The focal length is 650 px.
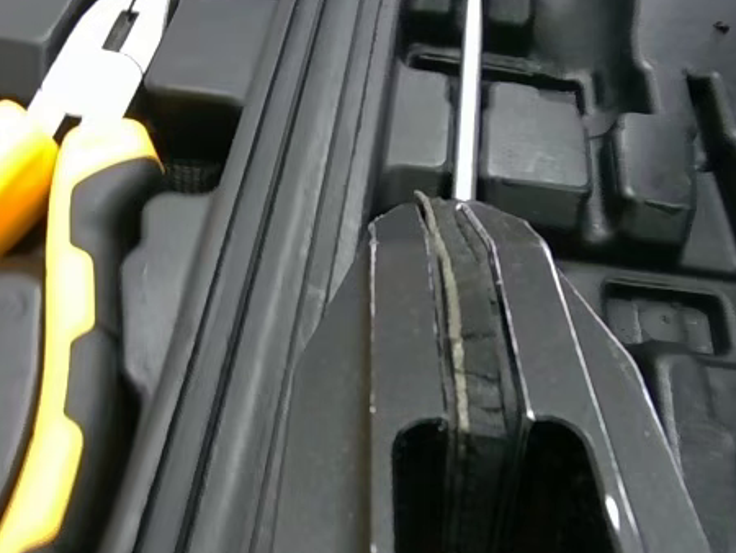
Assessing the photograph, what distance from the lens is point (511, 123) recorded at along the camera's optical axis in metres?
0.13

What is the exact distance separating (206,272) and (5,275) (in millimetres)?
33

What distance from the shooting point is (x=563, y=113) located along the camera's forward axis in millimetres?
136

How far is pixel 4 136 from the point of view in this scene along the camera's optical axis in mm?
118

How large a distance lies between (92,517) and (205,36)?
102 millimetres

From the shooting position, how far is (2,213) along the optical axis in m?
0.11

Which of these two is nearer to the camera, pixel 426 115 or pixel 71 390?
pixel 71 390

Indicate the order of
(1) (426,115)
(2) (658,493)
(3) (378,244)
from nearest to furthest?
(2) (658,493) → (3) (378,244) → (1) (426,115)

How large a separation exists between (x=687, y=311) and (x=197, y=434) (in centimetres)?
9.3

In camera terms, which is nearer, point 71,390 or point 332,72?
point 71,390

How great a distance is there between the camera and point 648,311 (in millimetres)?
122

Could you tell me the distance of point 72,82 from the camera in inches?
5.25

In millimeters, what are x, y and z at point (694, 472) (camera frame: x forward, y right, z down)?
(96, 50, 30)

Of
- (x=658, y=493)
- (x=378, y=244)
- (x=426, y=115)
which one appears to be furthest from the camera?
(x=426, y=115)

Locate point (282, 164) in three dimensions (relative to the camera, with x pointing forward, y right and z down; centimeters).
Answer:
(11.9, -1.6, -2.1)

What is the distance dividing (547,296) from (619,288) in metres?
0.07

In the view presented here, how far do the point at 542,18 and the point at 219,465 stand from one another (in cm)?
14.2

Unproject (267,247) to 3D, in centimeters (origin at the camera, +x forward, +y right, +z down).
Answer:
(10.9, -1.7, -0.5)

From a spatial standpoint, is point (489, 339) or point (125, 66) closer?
point (489, 339)

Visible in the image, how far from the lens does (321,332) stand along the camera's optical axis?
6.6 cm

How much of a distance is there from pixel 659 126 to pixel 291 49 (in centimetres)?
8.1

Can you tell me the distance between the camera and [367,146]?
121 mm

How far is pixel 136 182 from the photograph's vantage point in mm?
117
